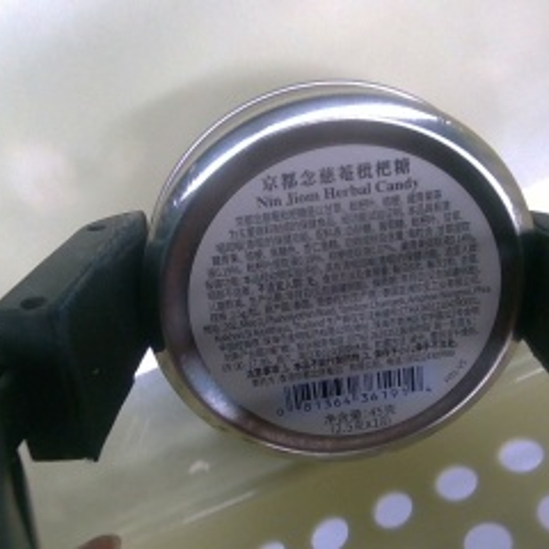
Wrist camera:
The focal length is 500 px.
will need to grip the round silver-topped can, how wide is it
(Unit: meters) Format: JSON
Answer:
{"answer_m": 0.070}
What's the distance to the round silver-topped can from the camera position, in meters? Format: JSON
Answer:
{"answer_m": 0.089}
